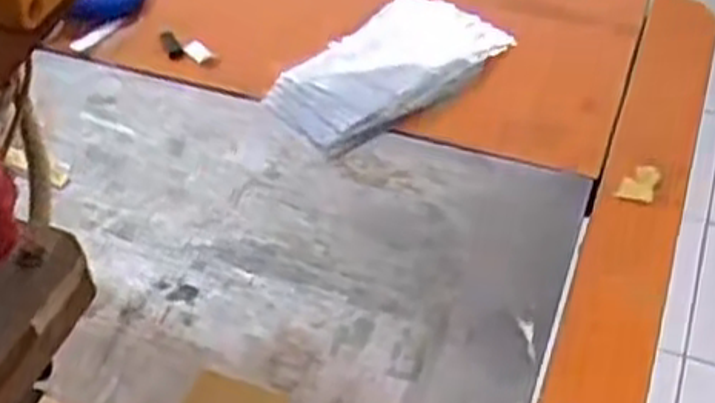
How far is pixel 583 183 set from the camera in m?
0.58

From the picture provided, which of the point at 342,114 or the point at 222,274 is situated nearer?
the point at 222,274

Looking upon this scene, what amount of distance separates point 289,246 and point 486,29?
0.22 metres

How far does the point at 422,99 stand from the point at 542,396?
0.22 meters

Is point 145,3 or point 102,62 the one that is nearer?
point 102,62

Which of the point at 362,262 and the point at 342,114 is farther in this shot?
the point at 342,114

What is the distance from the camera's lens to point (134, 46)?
26.63 inches

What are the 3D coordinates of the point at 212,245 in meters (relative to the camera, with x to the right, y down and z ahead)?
(-0.081, 0.024, 0.546)

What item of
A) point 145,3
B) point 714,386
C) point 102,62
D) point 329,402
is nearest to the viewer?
point 329,402

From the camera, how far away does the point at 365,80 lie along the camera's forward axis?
623 mm

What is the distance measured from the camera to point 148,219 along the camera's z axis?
566 millimetres

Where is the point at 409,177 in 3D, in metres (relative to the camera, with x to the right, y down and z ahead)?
(0.031, -0.014, 0.589)

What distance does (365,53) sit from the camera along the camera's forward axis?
65.8 cm

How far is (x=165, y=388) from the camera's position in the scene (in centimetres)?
48.7

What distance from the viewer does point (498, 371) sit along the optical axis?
1.603ft

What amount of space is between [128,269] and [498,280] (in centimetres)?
20.2

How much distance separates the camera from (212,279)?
0.53 m

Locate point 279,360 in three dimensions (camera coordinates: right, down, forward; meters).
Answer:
(-0.039, 0.080, 0.490)

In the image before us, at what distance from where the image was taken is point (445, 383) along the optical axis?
1.572ft

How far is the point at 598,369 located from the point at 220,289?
20.1 centimetres

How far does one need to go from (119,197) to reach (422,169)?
18.1 cm

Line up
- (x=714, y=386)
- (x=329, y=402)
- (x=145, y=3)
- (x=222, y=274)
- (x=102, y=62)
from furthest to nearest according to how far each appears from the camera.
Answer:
(x=714, y=386), (x=145, y=3), (x=102, y=62), (x=222, y=274), (x=329, y=402)
